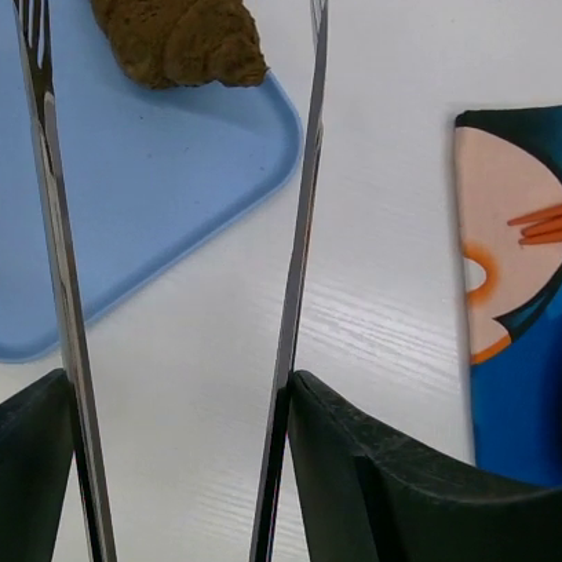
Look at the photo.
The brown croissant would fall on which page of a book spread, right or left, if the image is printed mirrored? right
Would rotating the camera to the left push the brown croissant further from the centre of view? no
